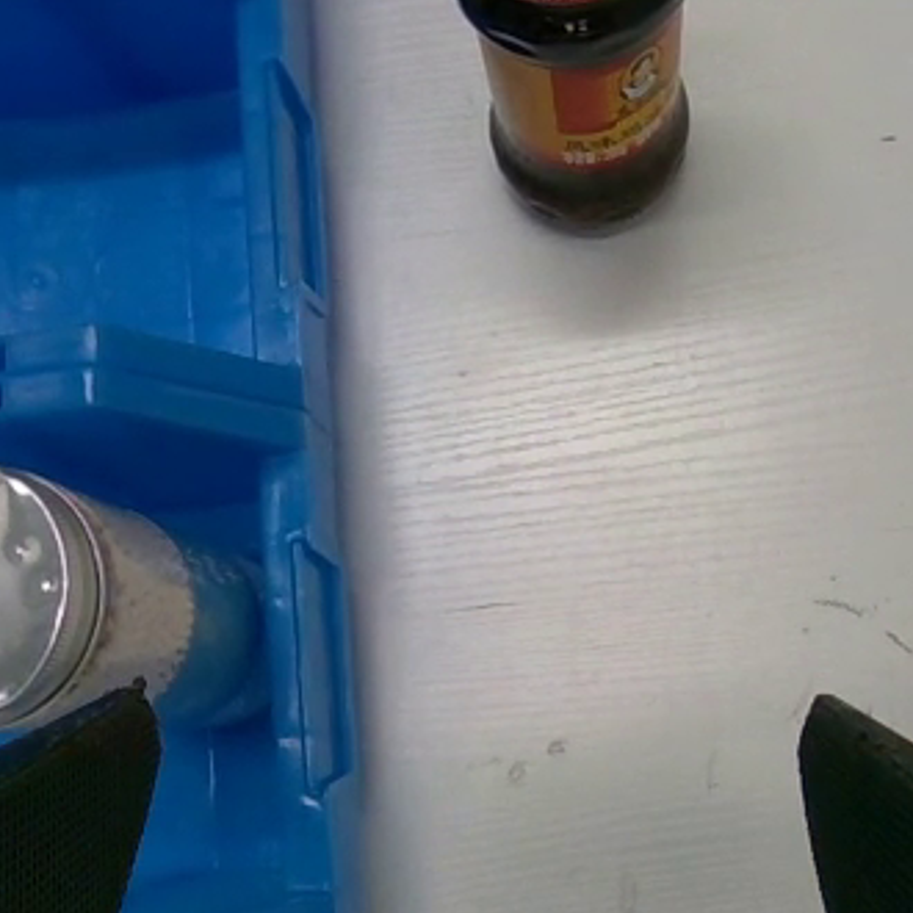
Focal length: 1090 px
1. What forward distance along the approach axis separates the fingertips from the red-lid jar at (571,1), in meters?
0.187
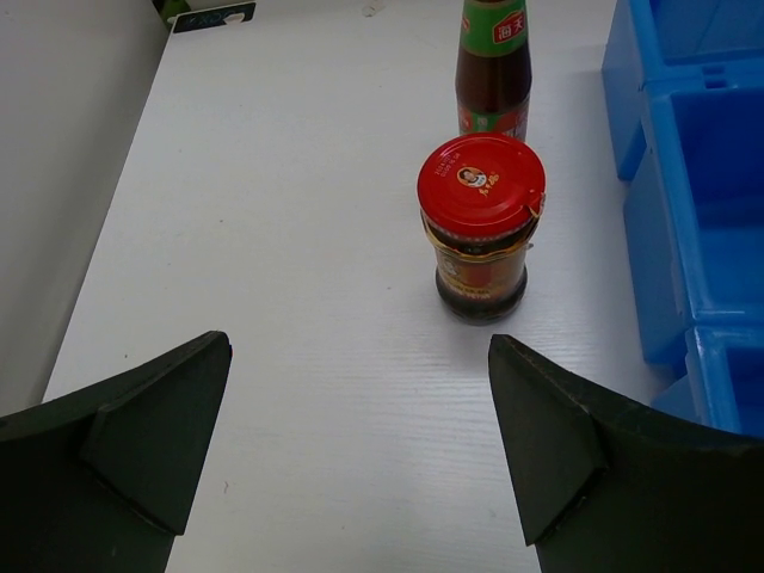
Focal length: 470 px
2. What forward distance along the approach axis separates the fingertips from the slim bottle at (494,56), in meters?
0.215
